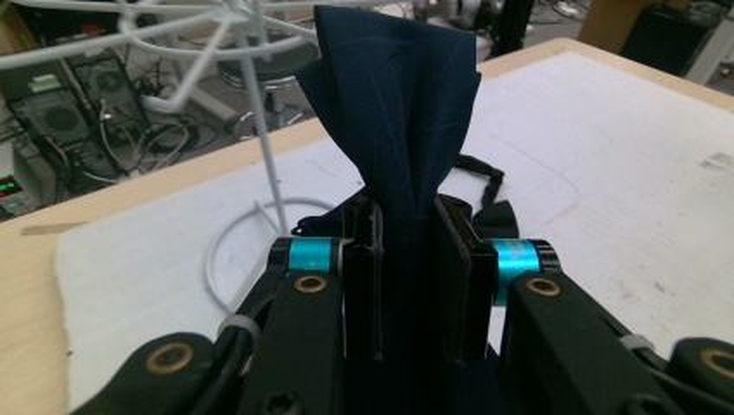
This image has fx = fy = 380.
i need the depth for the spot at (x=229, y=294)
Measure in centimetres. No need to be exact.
~30 cm

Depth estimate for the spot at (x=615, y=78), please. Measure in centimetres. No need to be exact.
~59 cm

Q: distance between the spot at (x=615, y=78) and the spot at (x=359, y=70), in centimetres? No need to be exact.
~67 cm

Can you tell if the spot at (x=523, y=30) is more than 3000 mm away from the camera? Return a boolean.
False

